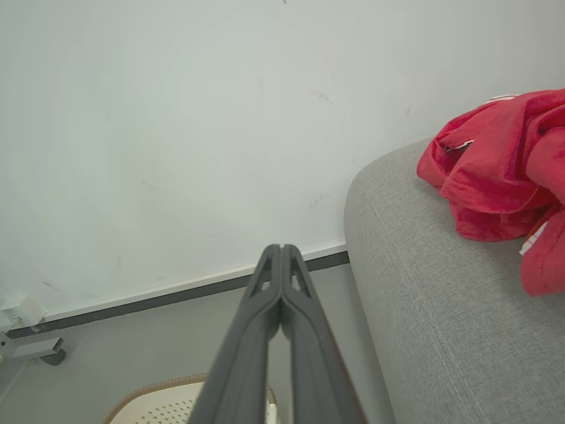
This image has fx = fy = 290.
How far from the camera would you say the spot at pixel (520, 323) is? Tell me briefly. Seen from the camera, the spot at pixel (520, 323) lies at a depth of 18.3 centimeters.
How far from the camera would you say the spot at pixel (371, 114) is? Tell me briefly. Seen from the camera, the spot at pixel (371, 114) lies at a depth of 58.5 centimeters.
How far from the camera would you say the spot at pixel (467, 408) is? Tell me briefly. Seen from the camera, the spot at pixel (467, 408) lies at a depth of 17.3 centimeters.
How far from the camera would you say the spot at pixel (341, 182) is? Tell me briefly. Seen from the camera, the spot at pixel (341, 182) lies at a depth of 65.9 centimeters.
